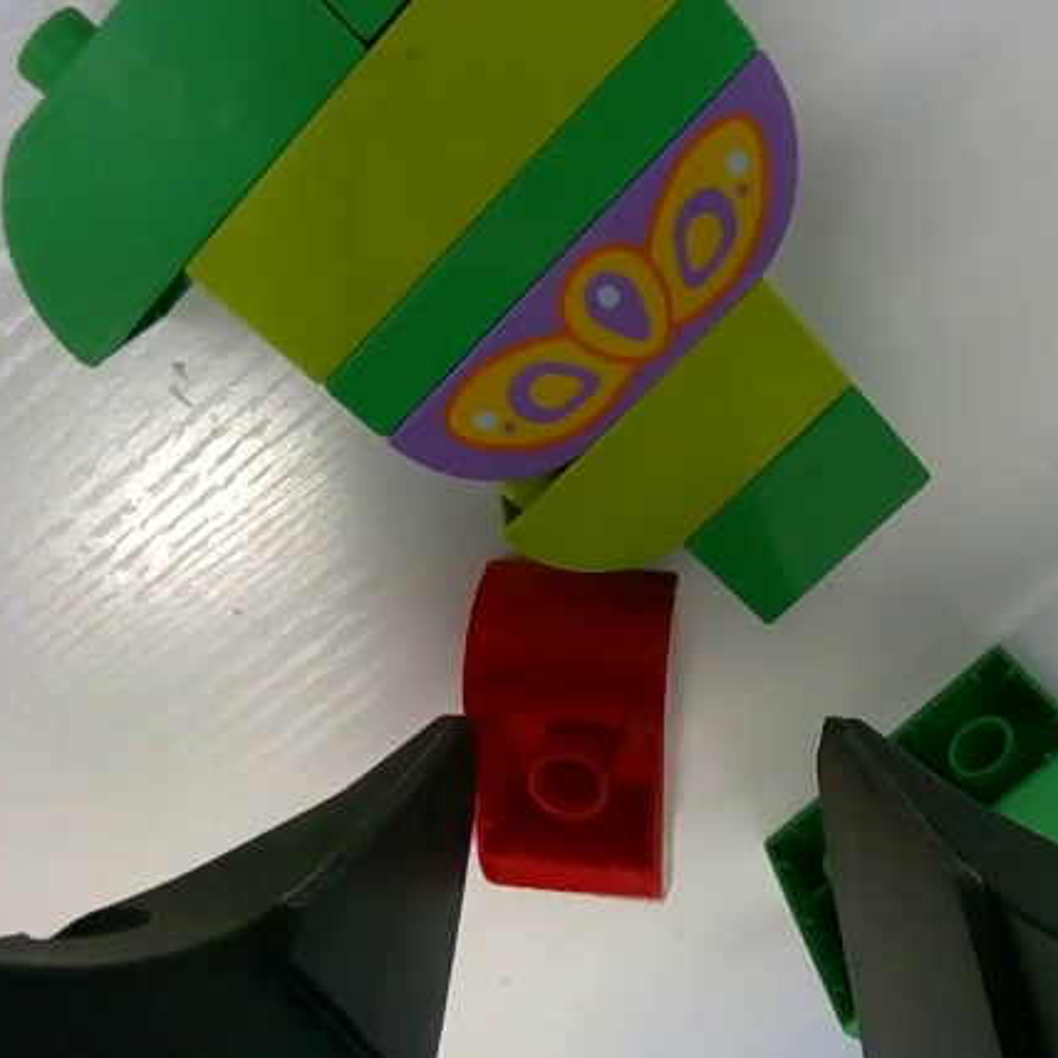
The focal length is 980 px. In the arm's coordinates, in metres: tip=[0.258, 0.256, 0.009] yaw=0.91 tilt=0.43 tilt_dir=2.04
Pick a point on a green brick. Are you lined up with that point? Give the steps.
Green brick: pixel (818, 501)
Spot straight below the gripper: (643, 746)
Gap right in the image ≈ 0.025 m
Gap up in the image ≈ 0.038 m
Image right, in the arm's axes = (cos(yaw), sin(yaw)) = (cos(0.91), sin(0.91)) = (0.614, 0.790)
Image up, in the arm's axes = (-sin(yaw), cos(yaw)) = (-0.790, 0.614)
Move = gap right × image right + gap up × image up = 0.025 × (0.614, 0.790) + 0.038 × (-0.790, 0.614) = (-0.015, 0.043) m
Target = tip + move = (0.258, 0.256) + (-0.015, 0.043) = (0.243, 0.299) m
Length of the move = √((-0.015)² + 0.043²) = 0.046 m
Lined up (within 0.02 m)? 0.046 ≥ 0.02, so no
